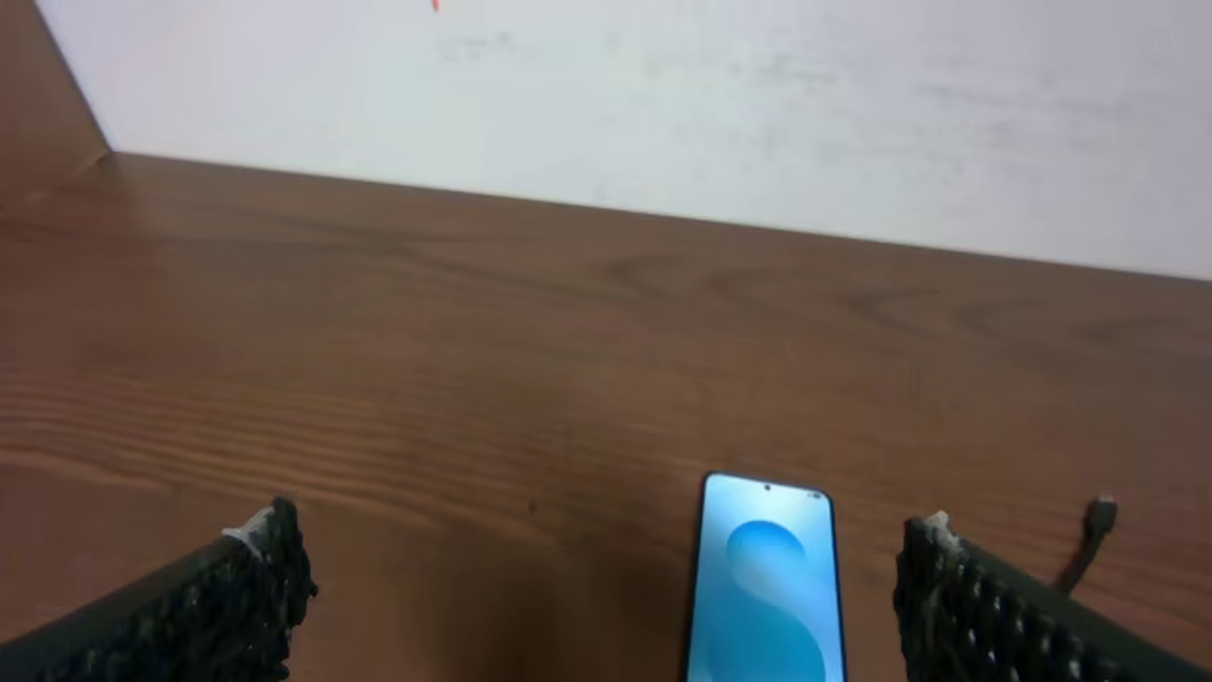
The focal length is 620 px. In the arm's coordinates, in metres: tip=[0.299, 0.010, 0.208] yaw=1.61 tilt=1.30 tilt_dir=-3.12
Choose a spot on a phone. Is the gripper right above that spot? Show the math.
Phone: pixel (767, 588)
Going straight down, the gripper lands: below the picture
Offset right in the picture ≈ 0.094 m
Offset up in the picture ≈ 0.101 m
Picture right, in the arm's axes = (cos(yaw), sin(yaw)) = (cos(1.61), sin(1.61)) = (-0.039, 0.999)
Picture up, in the arm's axes = (-sin(yaw), cos(yaw)) = (-0.999, -0.039)
Move = offset right × picture right + offset up × picture up = 0.094 × (-0.039, 0.999) + 0.101 × (-0.999, -0.039) = (-0.105, 0.090) m
Target = tip + move = (0.299, 0.010) + (-0.105, 0.090) = (0.194, 0.100) m
Length of the move = √((-0.105)² + 0.090²) = 0.138 m
Lined up (within 0.02 m)? 0.138 ≥ 0.02, so no
